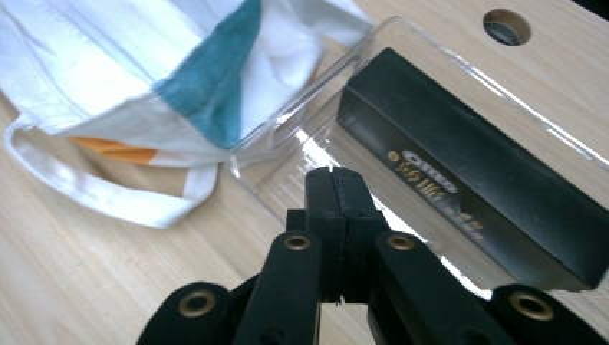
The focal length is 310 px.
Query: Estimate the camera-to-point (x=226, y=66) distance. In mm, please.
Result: Approximately 170 mm.
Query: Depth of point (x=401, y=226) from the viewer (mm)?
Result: About 235 mm.
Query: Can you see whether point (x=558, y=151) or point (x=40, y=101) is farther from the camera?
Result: The farther one is point (x=558, y=151).
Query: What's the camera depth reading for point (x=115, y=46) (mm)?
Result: 271 mm from the camera.
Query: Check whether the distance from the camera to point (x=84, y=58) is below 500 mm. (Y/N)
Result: Y
